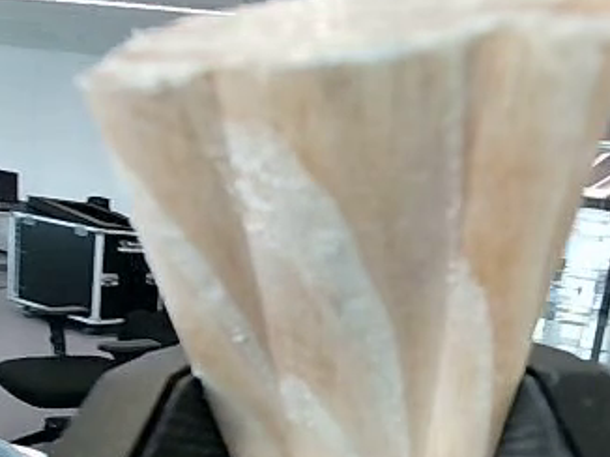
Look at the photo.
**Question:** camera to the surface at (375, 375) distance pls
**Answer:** 7 centimeters

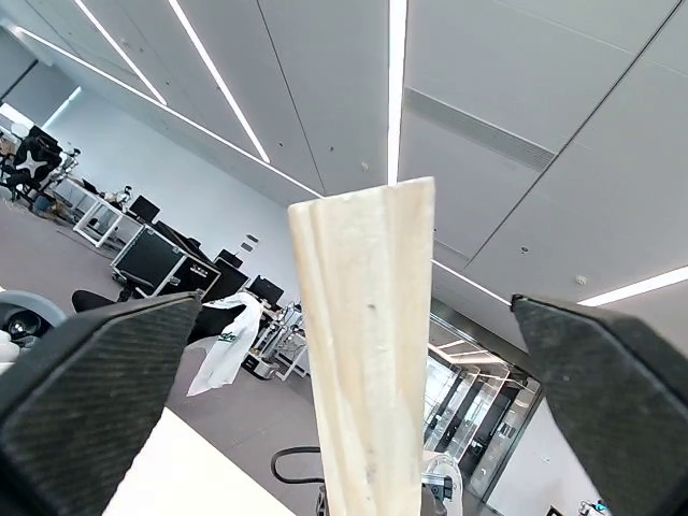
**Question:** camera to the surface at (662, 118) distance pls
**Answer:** 148 centimeters

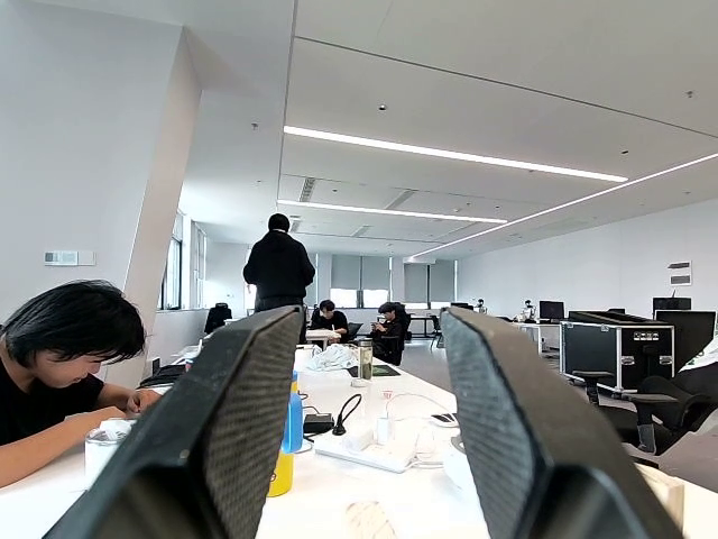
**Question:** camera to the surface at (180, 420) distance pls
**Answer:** 6 centimeters

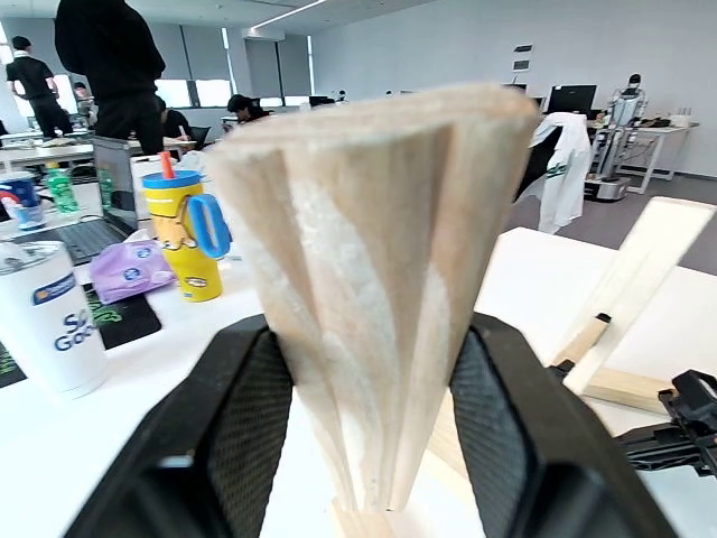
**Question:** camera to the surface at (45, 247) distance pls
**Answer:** 37 centimeters

